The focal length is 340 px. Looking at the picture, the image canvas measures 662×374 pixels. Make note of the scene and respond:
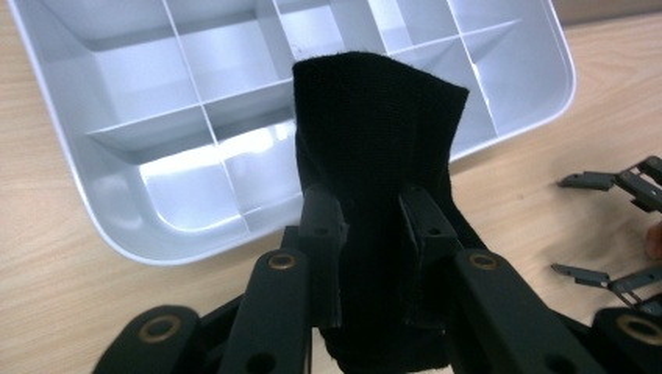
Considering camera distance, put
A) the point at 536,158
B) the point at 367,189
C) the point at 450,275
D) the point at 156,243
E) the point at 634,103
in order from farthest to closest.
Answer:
the point at 634,103 → the point at 536,158 → the point at 156,243 → the point at 367,189 → the point at 450,275

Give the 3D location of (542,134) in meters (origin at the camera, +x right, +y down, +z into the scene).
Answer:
(0.206, -0.051, 0.328)

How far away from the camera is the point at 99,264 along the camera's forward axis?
0.711 ft

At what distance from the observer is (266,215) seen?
0.794 ft

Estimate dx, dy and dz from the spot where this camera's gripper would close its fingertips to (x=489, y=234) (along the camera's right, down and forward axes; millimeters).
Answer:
(132, 35, 189)

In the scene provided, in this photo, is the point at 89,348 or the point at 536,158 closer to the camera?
the point at 89,348

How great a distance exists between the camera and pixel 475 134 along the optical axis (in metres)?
0.257

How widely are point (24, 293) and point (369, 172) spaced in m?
0.237

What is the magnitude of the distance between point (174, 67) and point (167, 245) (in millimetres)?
126

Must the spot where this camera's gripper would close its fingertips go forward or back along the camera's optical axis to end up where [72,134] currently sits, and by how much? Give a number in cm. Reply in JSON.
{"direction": "forward", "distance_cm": 4.0}

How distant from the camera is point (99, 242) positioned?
217 mm

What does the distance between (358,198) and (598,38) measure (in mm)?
416

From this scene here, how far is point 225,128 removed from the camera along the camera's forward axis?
243 mm

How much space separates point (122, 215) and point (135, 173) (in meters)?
0.052

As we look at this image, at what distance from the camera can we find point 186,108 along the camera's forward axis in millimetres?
186

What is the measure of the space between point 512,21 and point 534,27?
18 mm

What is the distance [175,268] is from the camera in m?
0.229

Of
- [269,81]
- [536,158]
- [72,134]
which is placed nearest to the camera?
[72,134]

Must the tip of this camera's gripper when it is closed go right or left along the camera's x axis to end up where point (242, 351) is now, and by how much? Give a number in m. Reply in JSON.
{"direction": "left", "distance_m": 0.023}

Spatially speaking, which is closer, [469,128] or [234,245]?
[234,245]

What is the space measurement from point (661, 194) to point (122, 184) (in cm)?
40.6

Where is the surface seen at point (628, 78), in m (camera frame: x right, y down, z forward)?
(0.324, -0.119, 0.367)

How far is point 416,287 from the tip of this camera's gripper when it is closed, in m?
0.040

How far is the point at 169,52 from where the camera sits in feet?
0.777

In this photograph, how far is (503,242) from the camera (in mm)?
306

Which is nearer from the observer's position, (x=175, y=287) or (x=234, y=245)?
(x=234, y=245)

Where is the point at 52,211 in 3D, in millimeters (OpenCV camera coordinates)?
(-176, 15, 212)
